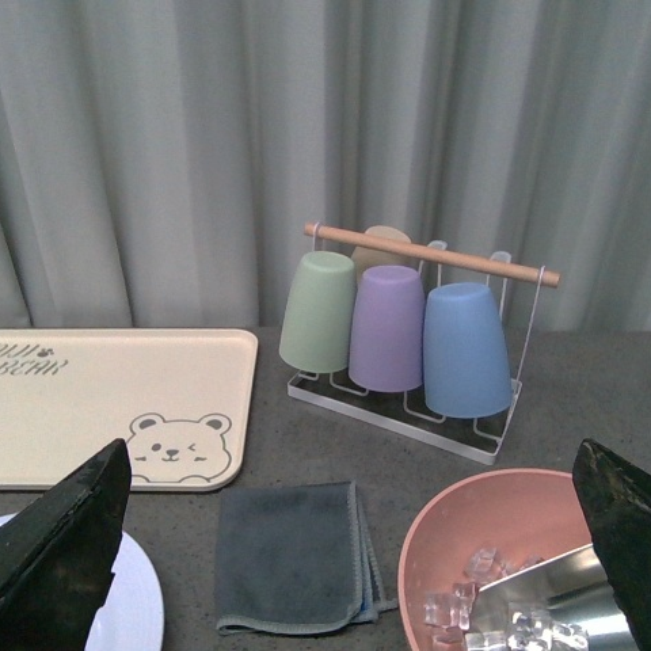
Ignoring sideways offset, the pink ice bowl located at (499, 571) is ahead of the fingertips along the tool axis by 16 cm.
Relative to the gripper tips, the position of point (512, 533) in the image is lower.
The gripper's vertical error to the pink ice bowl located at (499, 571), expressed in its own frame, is 26 cm down.
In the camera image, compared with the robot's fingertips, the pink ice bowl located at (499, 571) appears lower.
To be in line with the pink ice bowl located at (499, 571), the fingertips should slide 13 cm to the right.
